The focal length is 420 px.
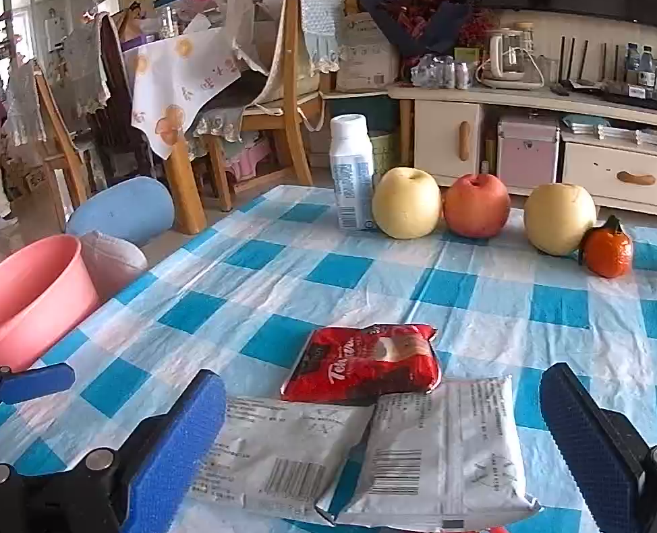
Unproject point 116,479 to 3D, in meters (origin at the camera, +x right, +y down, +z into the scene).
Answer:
(-0.046, 0.044, 0.070)

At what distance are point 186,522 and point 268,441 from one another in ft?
0.259

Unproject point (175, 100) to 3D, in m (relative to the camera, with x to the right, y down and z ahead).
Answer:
(-0.561, -0.584, 1.325)

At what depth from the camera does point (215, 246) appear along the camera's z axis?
0.515 metres

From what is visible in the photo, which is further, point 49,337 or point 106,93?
point 106,93

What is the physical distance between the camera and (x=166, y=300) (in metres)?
0.425

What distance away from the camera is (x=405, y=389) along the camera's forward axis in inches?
10.27

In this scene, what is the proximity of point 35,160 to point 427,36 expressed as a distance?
3.370 m

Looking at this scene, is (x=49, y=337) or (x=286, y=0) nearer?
(x=49, y=337)

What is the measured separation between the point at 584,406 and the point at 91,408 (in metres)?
0.354

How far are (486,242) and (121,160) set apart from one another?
1.780 m

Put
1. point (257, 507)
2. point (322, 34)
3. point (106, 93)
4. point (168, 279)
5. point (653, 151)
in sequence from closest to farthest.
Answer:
1. point (257, 507)
2. point (168, 279)
3. point (653, 151)
4. point (106, 93)
5. point (322, 34)

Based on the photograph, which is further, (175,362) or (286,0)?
(286,0)

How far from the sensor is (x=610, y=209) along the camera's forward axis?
4.128 ft

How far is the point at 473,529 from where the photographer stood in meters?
0.153

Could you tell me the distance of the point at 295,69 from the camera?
52.59 inches

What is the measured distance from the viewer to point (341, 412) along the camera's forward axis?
260mm

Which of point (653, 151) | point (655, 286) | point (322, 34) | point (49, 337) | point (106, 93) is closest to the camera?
point (655, 286)

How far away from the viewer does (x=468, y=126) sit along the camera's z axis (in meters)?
1.340

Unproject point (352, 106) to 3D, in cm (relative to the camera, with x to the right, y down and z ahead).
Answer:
(8.6, -65.3, 159.5)

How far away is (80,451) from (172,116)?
1.337m

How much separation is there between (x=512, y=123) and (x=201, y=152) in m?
1.272

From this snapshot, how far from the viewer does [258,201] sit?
615 mm
